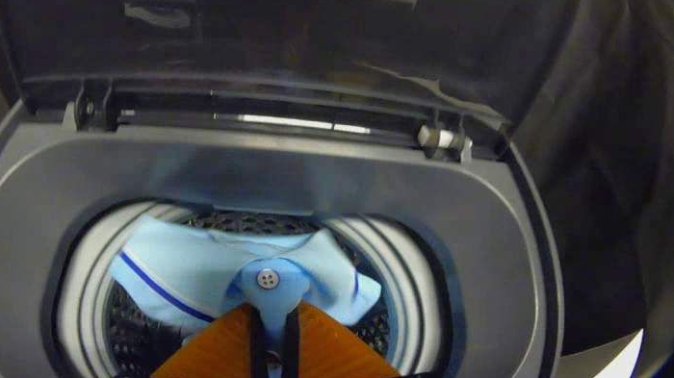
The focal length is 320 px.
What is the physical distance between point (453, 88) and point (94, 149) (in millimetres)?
234

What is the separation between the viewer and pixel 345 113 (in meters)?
0.20

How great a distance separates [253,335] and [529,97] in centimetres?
24.5

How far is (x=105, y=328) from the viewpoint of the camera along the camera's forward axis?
0.545ft

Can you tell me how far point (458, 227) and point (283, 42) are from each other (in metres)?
0.18

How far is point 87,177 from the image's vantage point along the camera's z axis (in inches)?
6.32

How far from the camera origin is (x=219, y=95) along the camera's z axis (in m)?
0.17

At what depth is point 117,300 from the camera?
0.605 feet

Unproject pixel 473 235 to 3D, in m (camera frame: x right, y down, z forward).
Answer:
(0.100, 0.038, 0.214)

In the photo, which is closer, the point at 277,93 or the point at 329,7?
the point at 329,7

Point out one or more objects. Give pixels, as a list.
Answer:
- pale blue shirt [205, 267]
- dark perforated drum wall [134, 330]
- white button [268, 278]

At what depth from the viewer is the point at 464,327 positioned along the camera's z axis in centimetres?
19.5

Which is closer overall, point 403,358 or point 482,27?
point 482,27

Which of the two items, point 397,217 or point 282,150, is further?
point 397,217

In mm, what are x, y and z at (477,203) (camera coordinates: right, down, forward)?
(102, 12, 212)

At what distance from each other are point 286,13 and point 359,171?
11.7 centimetres

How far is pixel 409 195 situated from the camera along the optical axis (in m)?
0.22

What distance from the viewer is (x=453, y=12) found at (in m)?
0.14
